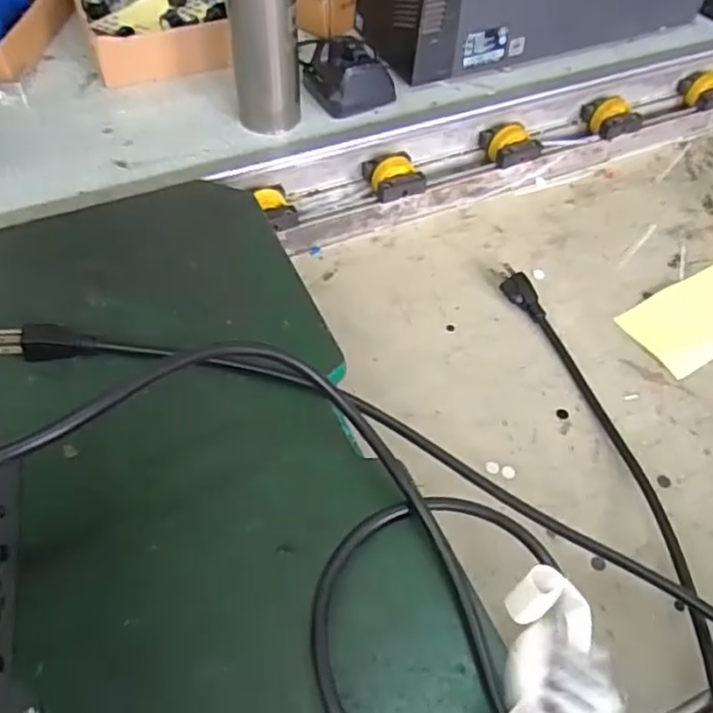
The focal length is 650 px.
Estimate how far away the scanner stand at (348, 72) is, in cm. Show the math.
Edges: (302, 81), (393, 81)
Actual size ~ 9.9 cm
Apparent size = 393 - 302 = 91 px
Depth = focal length * actual size / apparent size = 650 * 9.9 / 91 = 70.7 cm
